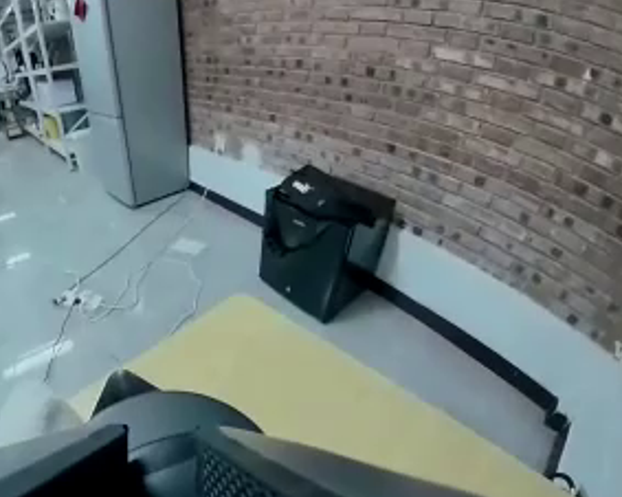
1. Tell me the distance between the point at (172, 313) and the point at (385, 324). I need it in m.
0.994
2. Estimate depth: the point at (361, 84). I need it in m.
1.490
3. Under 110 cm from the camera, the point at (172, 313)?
No
